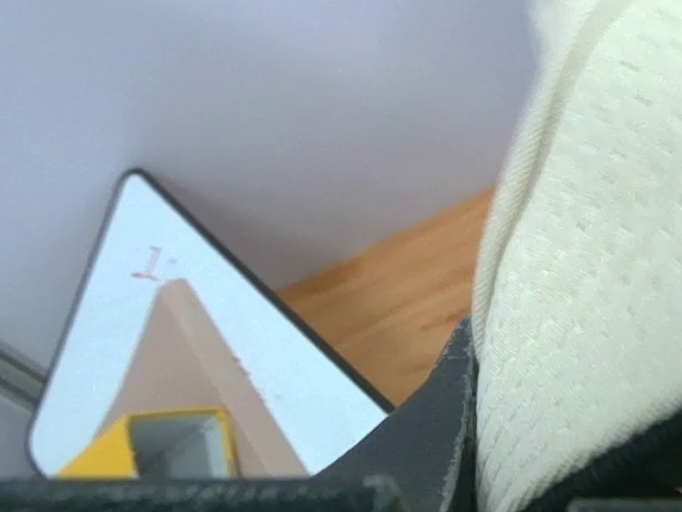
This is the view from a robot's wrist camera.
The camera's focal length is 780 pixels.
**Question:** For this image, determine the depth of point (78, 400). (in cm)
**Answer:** approx. 73.1 cm

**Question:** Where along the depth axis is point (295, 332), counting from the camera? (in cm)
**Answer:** approx. 53.7 cm

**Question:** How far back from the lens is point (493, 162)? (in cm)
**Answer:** approx. 75.3 cm

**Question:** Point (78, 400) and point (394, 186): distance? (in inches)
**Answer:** approx. 13.3 in

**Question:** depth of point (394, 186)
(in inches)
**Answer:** approx. 29.9 in

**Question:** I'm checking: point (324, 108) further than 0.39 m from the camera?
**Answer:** yes

